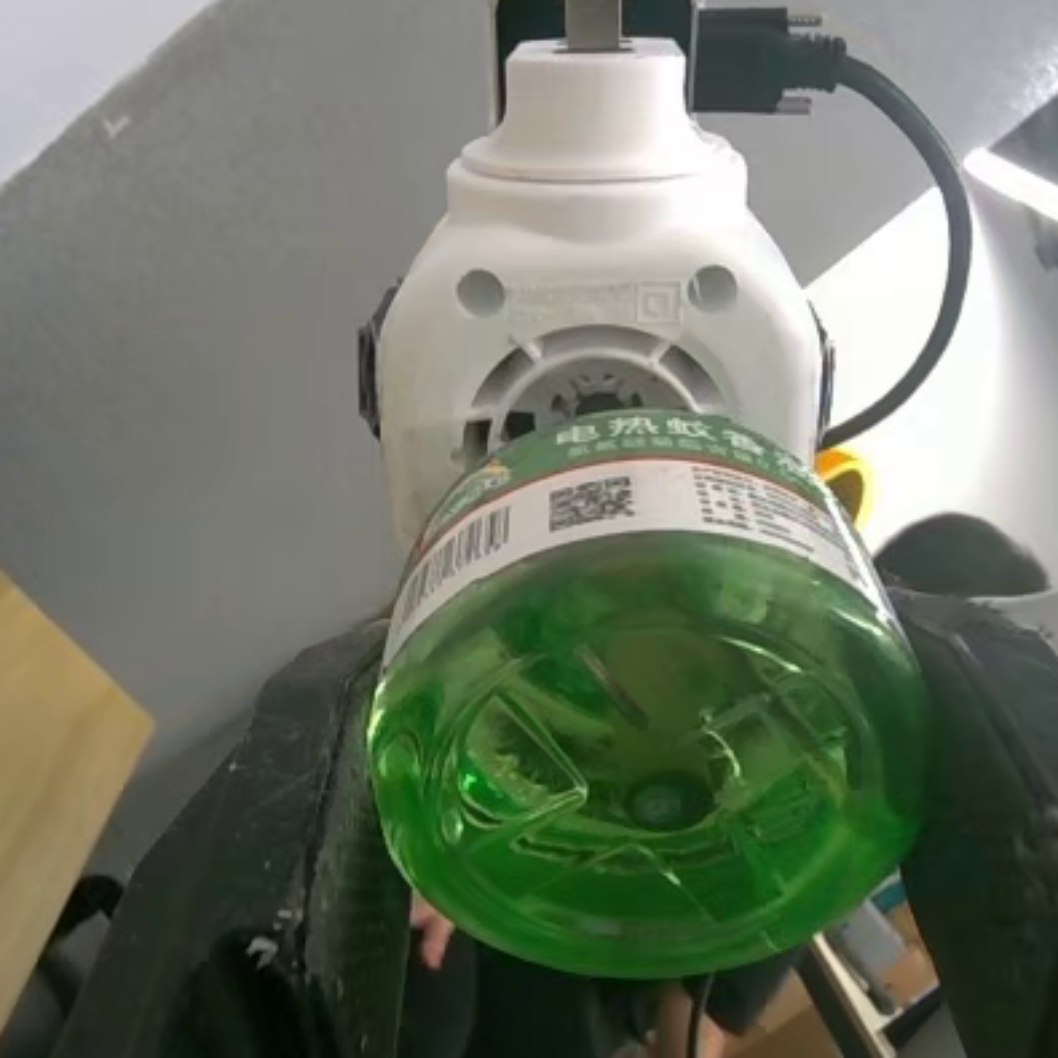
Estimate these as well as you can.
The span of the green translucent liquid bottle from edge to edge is 4.1 cm.
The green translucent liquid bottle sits 8.5 cm from the camera.
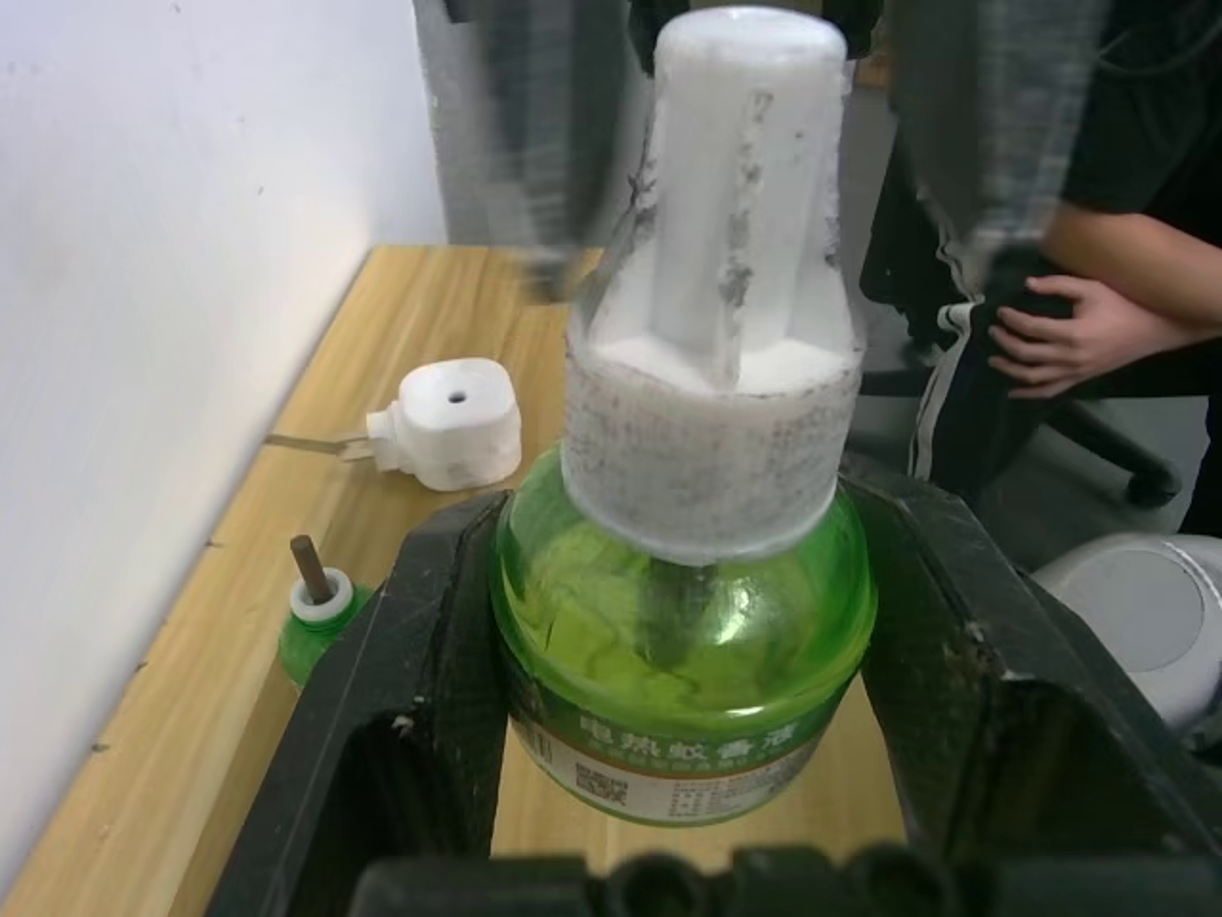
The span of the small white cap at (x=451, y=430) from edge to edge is 6.7 cm.
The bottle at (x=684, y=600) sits 6.6 cm from the camera.
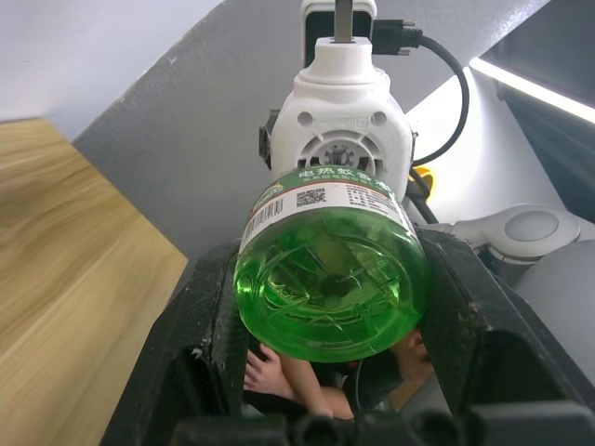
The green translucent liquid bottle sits 7.9 cm from the camera.
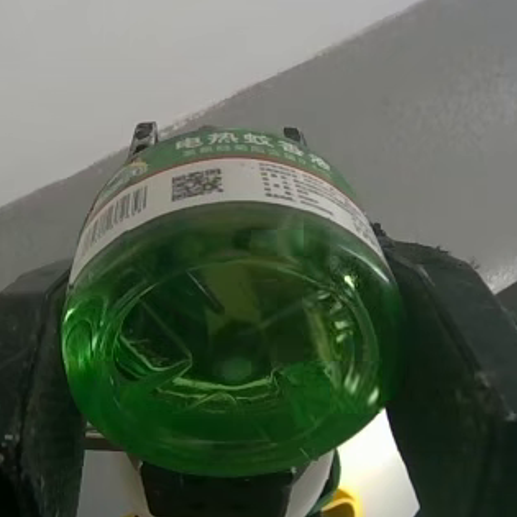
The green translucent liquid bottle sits 7.6 cm from the camera.
